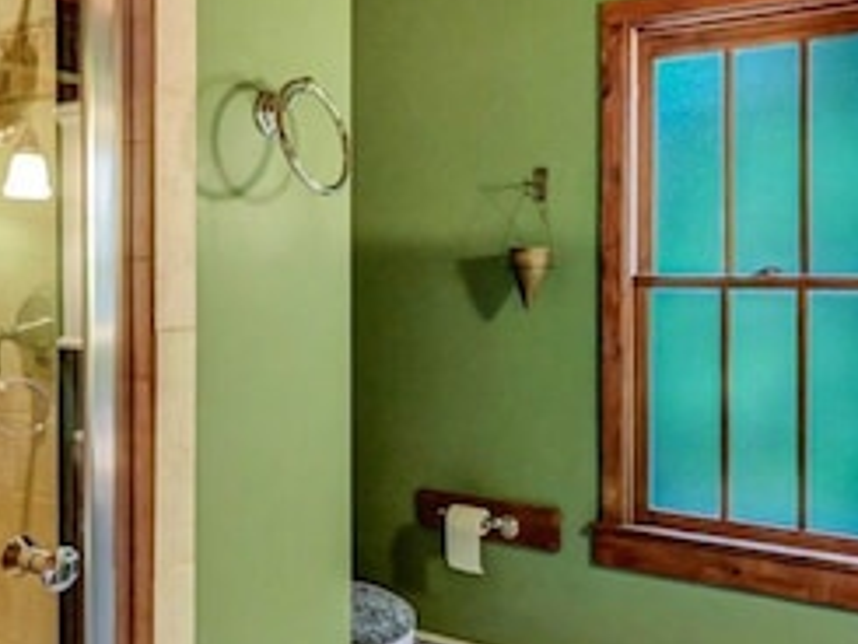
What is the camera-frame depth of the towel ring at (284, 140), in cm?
140.7
